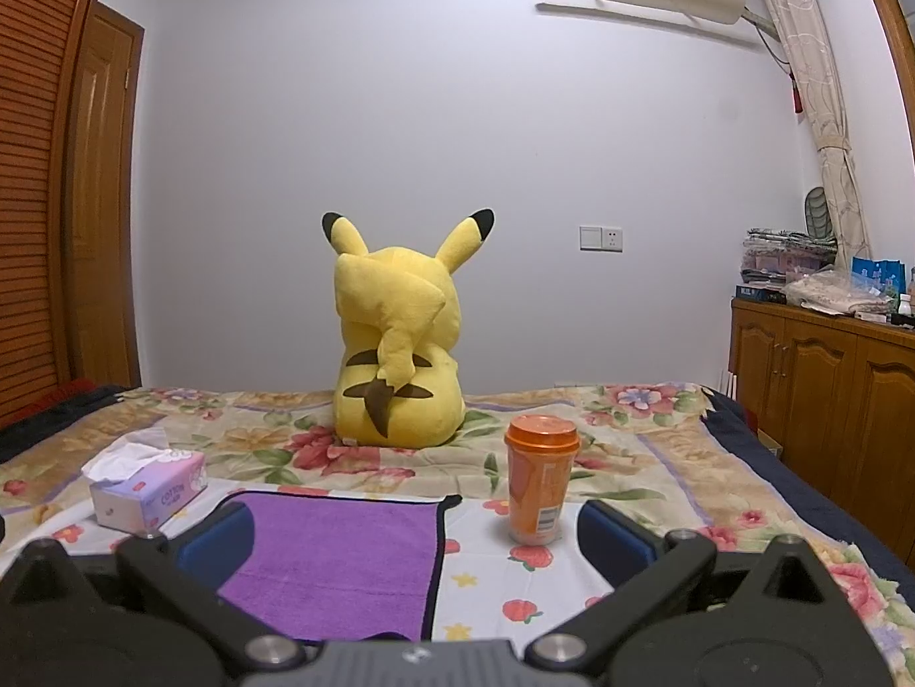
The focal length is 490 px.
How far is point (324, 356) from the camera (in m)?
1.926
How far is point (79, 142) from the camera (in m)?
1.410
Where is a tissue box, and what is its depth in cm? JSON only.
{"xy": [138, 504], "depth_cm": 49.5}
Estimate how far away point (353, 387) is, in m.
0.861
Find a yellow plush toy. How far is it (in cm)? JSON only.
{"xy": [399, 396], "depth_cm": 83.7}
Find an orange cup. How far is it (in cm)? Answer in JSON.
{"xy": [542, 444], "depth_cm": 48.8}
